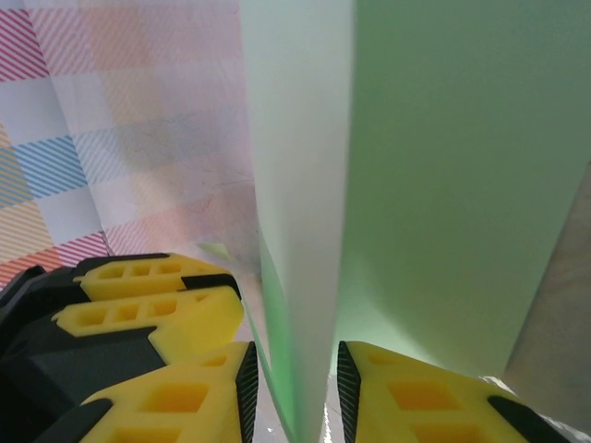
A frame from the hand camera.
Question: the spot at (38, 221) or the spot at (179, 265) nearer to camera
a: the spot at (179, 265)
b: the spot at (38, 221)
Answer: a

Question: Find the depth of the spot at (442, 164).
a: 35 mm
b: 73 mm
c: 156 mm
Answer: b

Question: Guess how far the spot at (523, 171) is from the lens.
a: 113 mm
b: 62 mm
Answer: b

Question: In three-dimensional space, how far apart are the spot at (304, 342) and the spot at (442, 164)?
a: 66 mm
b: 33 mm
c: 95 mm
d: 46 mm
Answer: c

